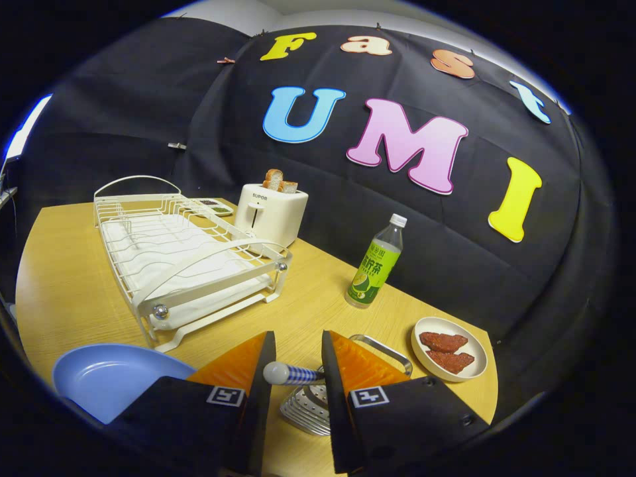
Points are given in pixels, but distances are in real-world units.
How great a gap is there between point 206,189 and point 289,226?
648 millimetres

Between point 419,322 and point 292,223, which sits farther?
point 292,223

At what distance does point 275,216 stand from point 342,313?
0.257 m

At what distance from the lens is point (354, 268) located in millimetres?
618

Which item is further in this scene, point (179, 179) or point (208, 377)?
point (179, 179)

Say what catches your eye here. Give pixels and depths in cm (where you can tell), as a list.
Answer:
- blue plate [106, 383]
- blue-striped spoon handle [293, 373]: 8.3 cm
- perforated metal basket [309, 405]

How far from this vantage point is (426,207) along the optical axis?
0.587 m

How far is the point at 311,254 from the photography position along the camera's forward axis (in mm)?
623

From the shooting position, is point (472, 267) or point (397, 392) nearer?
point (397, 392)

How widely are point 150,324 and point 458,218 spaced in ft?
2.429

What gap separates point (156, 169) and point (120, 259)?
77.5cm

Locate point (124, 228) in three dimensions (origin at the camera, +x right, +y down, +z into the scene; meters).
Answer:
(-0.445, -0.033, 0.352)

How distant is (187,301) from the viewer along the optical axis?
19.2cm

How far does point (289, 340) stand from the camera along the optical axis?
27.2 cm

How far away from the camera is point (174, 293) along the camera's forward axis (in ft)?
0.566

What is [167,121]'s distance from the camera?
0.687 meters

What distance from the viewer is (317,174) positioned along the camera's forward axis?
27.45 inches

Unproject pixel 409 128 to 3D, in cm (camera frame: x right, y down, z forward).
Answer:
(29.4, -39.8, 55.9)
